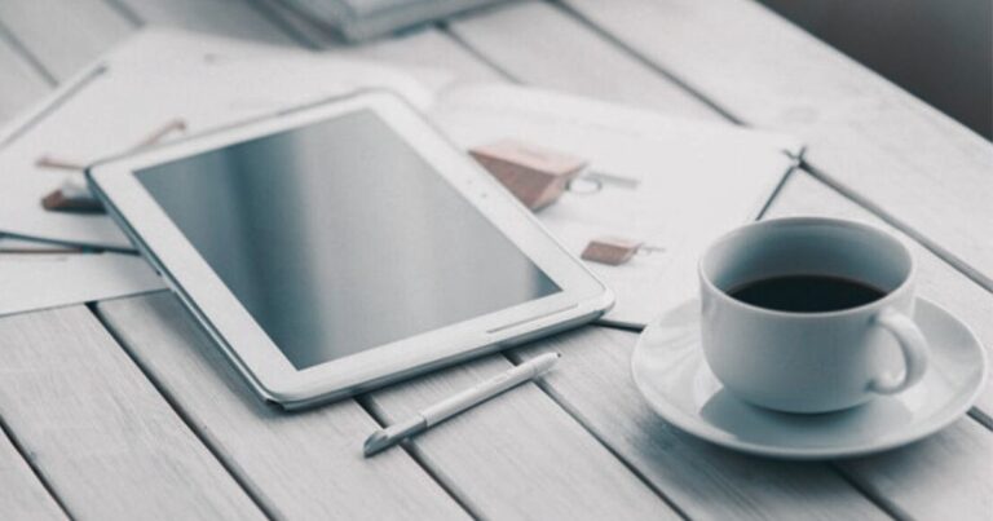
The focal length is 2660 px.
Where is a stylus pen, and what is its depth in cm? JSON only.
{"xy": [458, 402], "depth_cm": 120.9}
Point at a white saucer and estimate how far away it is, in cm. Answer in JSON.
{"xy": [804, 433], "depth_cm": 115.7}
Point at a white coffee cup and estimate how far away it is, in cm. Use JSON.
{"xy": [808, 336], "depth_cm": 112.8}
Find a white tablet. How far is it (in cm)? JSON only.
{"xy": [344, 247], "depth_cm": 130.6}
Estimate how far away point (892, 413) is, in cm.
116.3
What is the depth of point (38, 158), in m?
1.445
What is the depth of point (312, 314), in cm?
125.3
